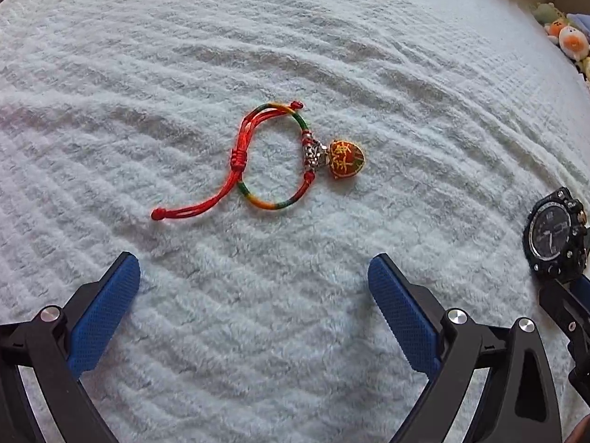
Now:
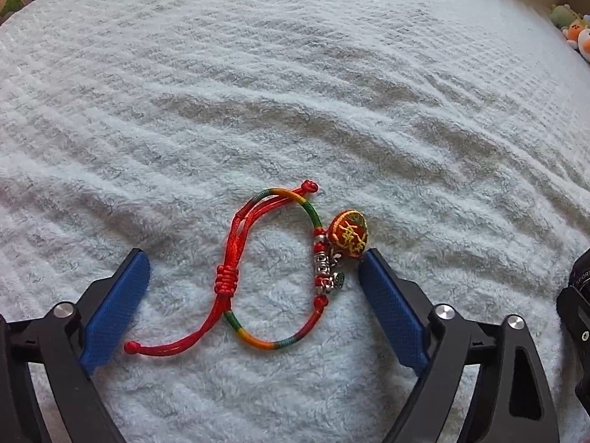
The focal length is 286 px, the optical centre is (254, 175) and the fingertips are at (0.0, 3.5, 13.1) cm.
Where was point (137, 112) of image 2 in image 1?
[162, 57]
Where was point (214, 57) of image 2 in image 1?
[222, 21]
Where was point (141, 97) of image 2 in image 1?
[164, 47]
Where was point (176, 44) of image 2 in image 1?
[189, 10]
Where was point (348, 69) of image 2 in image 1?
[329, 34]
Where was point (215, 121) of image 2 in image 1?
[226, 64]
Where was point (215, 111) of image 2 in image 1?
[226, 57]
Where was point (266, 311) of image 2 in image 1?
[268, 185]
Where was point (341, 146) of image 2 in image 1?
[321, 83]
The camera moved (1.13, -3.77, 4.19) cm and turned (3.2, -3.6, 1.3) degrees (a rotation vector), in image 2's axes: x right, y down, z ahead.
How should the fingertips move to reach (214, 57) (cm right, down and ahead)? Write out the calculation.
Match in image 1: (222, 21)
Lens distortion: too large to triangulate
Depth by eye ~ 18.6 cm
Right of the camera ~ -2.8 cm
Down from the camera ~ -8.2 cm
Offset = (right, down, depth) - fingertips = (-2.8, -8.2, 18.6) - (0.0, 3.5, 13.1) = (-2.8, -11.7, 5.5) cm
If I closed now, would that point be between the fingertips? no
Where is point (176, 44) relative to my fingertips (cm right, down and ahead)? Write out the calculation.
Match in image 1: (189, 10)
Lens distortion: too large to triangulate
Depth by eye ~ 20.1 cm
Right of the camera ~ -6.1 cm
Down from the camera ~ -10.2 cm
Offset = (right, down, depth) - fingertips = (-6.1, -10.2, 20.1) - (0.0, 3.5, 13.1) = (-6.1, -13.7, 7.0) cm
If I closed now, would that point be between the fingertips? no
